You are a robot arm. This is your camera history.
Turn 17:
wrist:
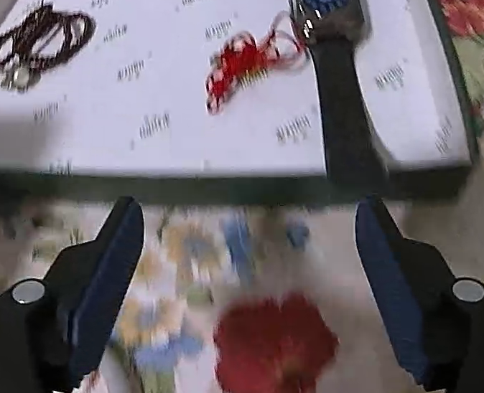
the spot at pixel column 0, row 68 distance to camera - 27.3 centimetres
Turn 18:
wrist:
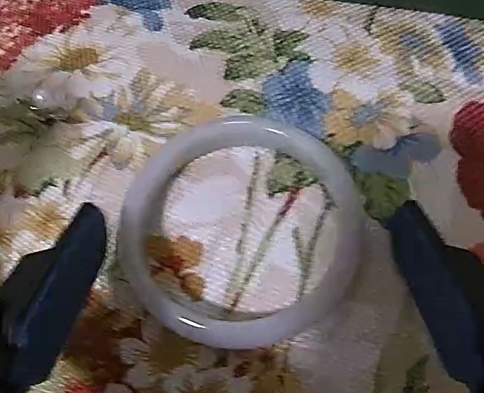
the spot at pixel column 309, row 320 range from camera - 11.4 centimetres
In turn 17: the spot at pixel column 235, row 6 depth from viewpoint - 26.0 centimetres
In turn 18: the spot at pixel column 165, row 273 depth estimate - 12.6 centimetres
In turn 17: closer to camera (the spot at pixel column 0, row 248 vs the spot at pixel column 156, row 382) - the spot at pixel column 156, row 382
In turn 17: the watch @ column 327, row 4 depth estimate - 21.7 centimetres
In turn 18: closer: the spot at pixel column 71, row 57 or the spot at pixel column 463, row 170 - the spot at pixel column 463, row 170
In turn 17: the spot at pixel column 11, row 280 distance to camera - 19.7 centimetres
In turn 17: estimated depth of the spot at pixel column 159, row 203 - 19.8 centimetres
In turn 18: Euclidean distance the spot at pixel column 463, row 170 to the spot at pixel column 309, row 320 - 6.6 centimetres
